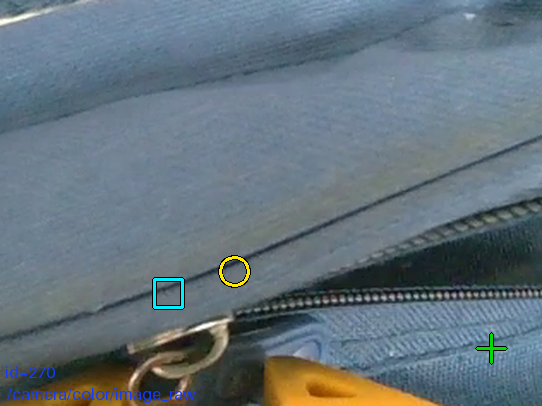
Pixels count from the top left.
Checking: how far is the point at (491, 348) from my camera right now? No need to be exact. It's 125 mm away.
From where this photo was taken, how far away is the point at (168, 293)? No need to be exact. 72 mm.
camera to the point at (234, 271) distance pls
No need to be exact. Close to 72 mm.
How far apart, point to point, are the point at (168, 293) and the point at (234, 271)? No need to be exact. Somewhere around 7 mm.
